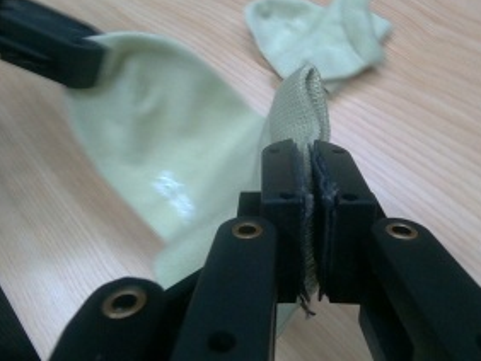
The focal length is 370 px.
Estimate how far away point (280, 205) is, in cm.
7.5
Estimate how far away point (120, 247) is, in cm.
20.1
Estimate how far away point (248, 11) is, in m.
0.267
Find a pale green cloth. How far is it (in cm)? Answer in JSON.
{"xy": [330, 38], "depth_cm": 25.7}
